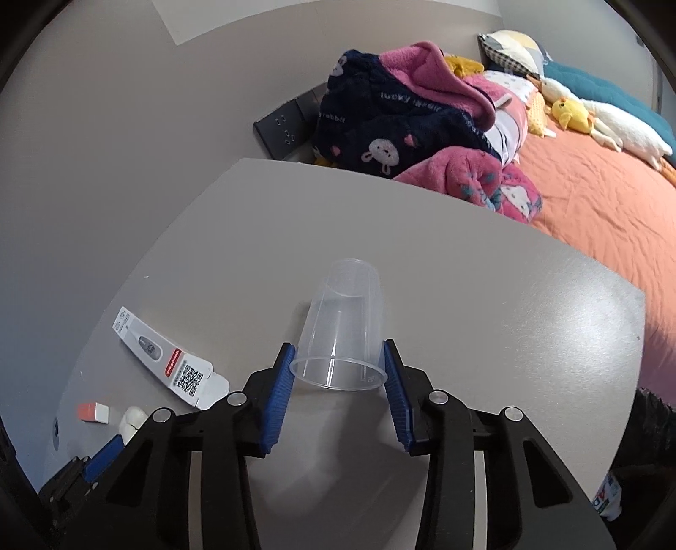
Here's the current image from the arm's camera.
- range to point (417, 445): 6.2 cm.
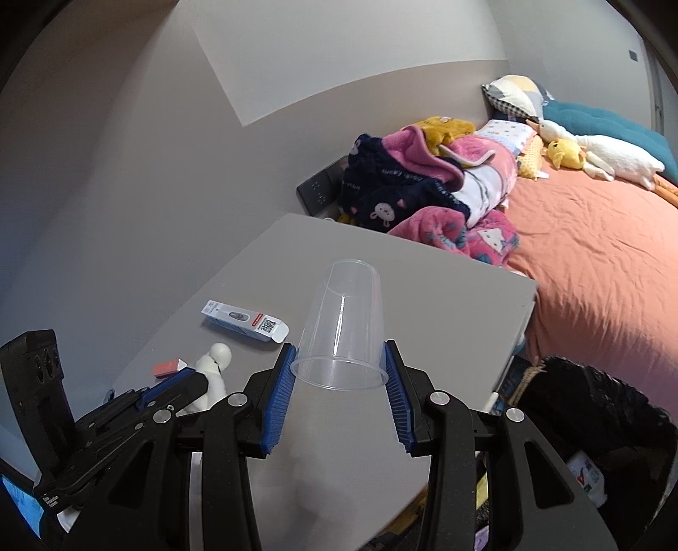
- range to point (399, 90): 63.4 cm.
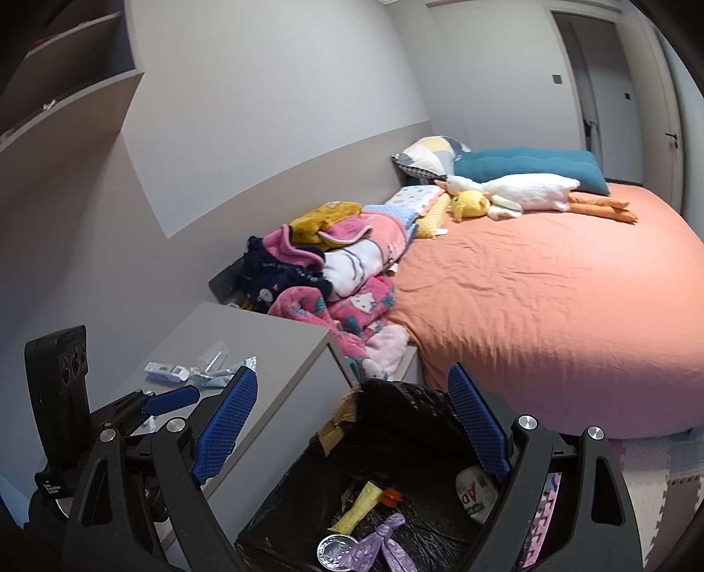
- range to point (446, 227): 120.8 cm.
